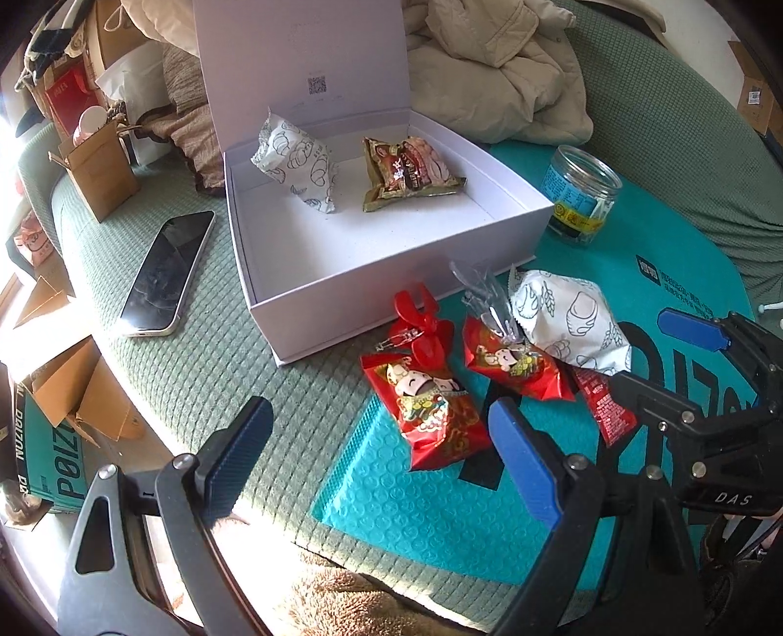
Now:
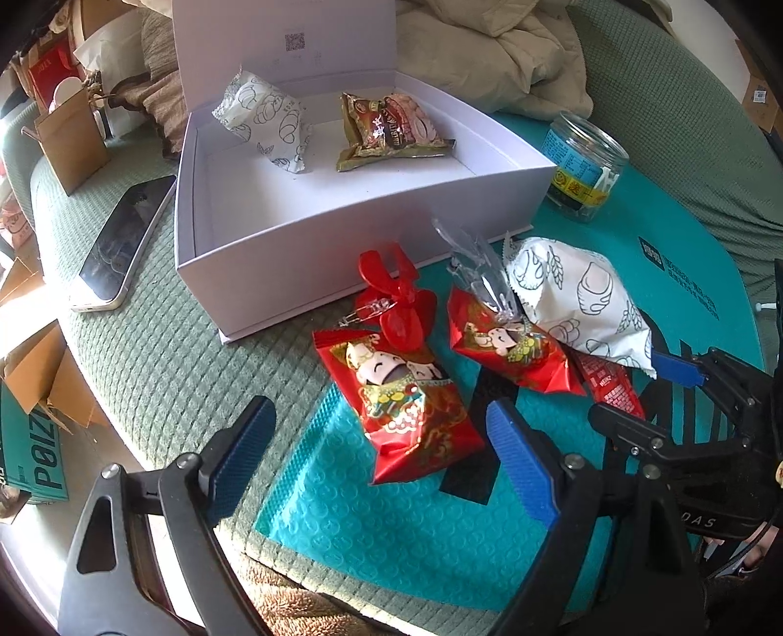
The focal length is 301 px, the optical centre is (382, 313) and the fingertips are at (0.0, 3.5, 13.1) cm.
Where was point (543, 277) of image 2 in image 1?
[538, 308]
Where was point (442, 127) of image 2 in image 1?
[454, 166]
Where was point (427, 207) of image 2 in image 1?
[445, 253]
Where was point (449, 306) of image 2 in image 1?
[464, 332]
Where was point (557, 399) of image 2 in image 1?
[552, 405]
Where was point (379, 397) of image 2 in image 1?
[413, 405]
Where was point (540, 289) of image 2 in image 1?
[535, 318]
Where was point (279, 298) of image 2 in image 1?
[326, 329]
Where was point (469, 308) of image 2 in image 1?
[480, 333]
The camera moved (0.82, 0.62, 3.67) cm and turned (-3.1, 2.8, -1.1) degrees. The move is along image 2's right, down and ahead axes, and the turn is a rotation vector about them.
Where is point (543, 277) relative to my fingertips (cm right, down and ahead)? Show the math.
In image 1: (538, 308)
Lens distortion: large, but it has little effect on this depth
With the camera's turn undone = (538, 308) rotated by (3.1, -2.8, 1.1) degrees = (520, 295)
Shift in x = 520 − 543 = -23 px
Pixels from centre = 520 − 382 = 138 px
Depth = (focal length × move right − pixels from centre × move ahead) / shift = (301 × 0.82 − 138 × 3.67) / (-23) = (246.82 − 506.46) / (-23) = -259.64 / (-23) = 11.3 cm
Right of the camera ≈ 6.8 cm
Down from the camera ≈ -1.5 cm
Offset = (right, down, depth) − fingertips = (6.8, -1.5, 11.3) − (0.0, 3.5, 13.1) = (6.8, -5.0, -1.8) cm
Between the fingers? no
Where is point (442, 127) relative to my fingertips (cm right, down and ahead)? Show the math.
In image 1: (454, 166)
Lens distortion: too large to triangulate
Estimated depth ≈ 23.8 cm
Right of the camera ≈ 5.6 cm
Down from the camera ≈ -17.4 cm
Offset = (right, down, depth) − fingertips = (5.6, -17.4, 23.8) − (0.0, 3.5, 13.1) = (5.6, -20.9, 10.7) cm
Between the fingers? no
